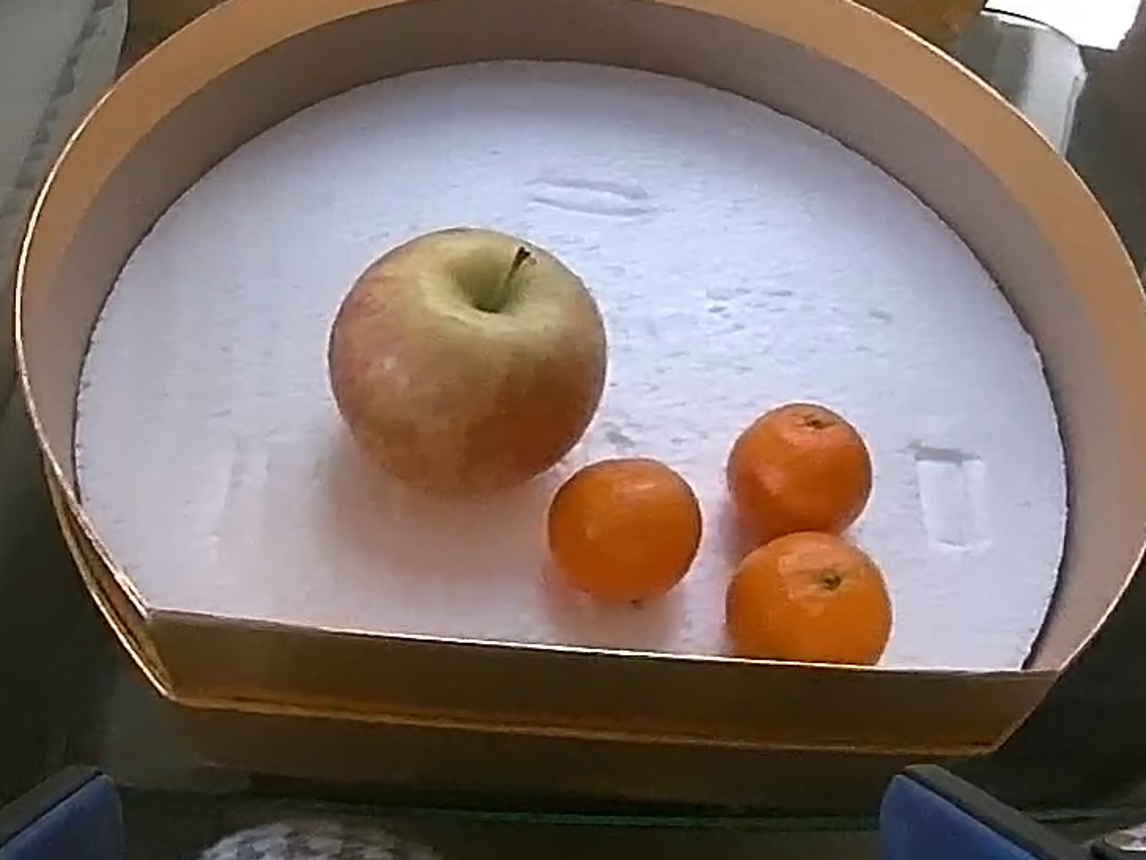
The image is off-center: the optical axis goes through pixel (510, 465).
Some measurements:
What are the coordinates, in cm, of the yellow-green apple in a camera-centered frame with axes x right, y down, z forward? -1.9, -4.3, 34.4
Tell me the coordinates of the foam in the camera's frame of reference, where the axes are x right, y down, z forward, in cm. 8.9, -9.6, 46.1
